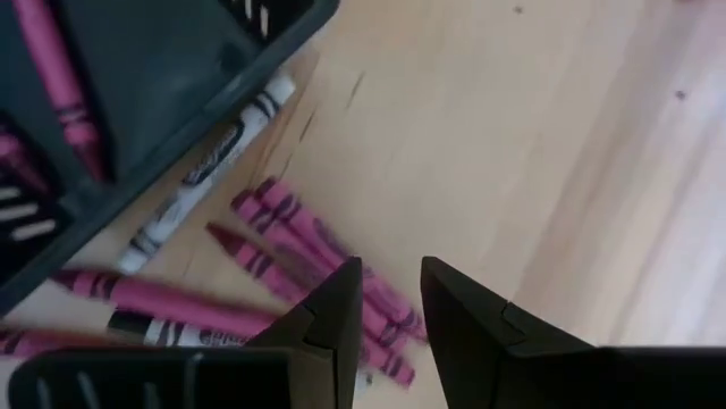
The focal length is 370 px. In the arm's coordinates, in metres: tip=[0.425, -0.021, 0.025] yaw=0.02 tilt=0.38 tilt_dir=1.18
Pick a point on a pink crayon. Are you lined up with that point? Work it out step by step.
Pink crayon: at (140, 295)
Going straight down, the gripper lands at: (378, 255)
Gap right in the image ≈ -0.082 m
Gap up in the image ≈ -0.011 m
Image right, in the arm's axes = (cos(yaw), sin(yaw)) = (cos(0.02), sin(0.02)) = (1.000, 0.020)
Image up, in the arm's axes = (-sin(yaw), cos(yaw)) = (-0.020, 1.000)
Move = gap right · image right + gap up · image up = -0.082 · (1.000, 0.020) + (-0.011) · (-0.020, 1.000) = (-0.082, -0.013) m
New position = tip + move = (0.425, -0.021) + (-0.082, -0.013) = (0.343, -0.034) m
Distance to move = √((-0.082)² + (-0.013)²) = 0.083 m
Lined up (within 0.02 m)? 0.083 ≥ 0.02, so no
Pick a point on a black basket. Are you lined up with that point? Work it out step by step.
Black basket: at (175, 58)
Going straight down, the gripper lands at: (378, 255)
Gap right in the image ≈ -0.071 m
Gap up in the image ≈ 0.068 m
Image right, in the arm's axes = (cos(yaw), sin(yaw)) = (cos(0.02), sin(0.02)) = (1.000, 0.020)
Image up, in the arm's axes = (-sin(yaw), cos(yaw)) = (-0.020, 1.000)
Move = gap right · image right + gap up · image up = -0.071 · (1.000, 0.020) + 0.068 · (-0.020, 1.000) = (-0.072, 0.067) m
New position = tip + move = (0.425, -0.021) + (-0.072, 0.067) = (0.353, 0.046) m
Distance to move = √((-0.072)² + 0.067²) = 0.098 m
Lined up (within 0.02 m)? 0.098 ≥ 0.02, so no
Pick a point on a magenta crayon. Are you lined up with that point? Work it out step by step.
Magenta crayon: at (41, 33)
Going straight down, the gripper lands at: (378, 255)
Gap right in the image ≈ -0.109 m
Gap up in the image ≈ 0.072 m
Image right, in the arm's axes = (cos(yaw), sin(yaw)) = (cos(0.02), sin(0.02)) = (1.000, 0.020)
Image up, in the arm's axes = (-sin(yaw), cos(yaw)) = (-0.020, 1.000)
Move = gap right · image right + gap up · image up = -0.109 · (1.000, 0.020) + 0.072 · (-0.020, 1.000) = (-0.110, 0.070) m
New position = tip + move = (0.425, -0.021) + (-0.110, 0.070) = (0.315, 0.049) m
Distance to move = √((-0.110)² + 0.070²) = 0.130 m
Lined up (within 0.02 m)? 0.130 ≥ 0.02, so no
